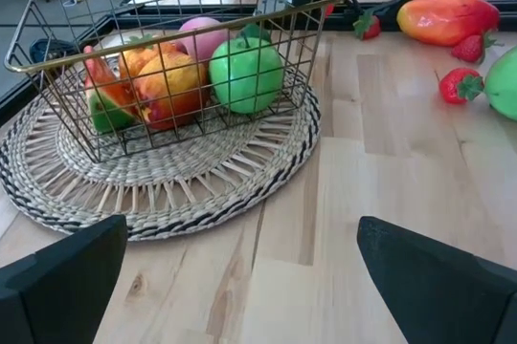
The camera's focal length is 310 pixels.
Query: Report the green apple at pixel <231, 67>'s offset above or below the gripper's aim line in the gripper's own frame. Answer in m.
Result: The gripper should go 0.051 m up.
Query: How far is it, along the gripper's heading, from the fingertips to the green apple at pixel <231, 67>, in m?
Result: About 0.235 m, forward only.
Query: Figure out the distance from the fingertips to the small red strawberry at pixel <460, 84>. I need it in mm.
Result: 359 mm, roughly.
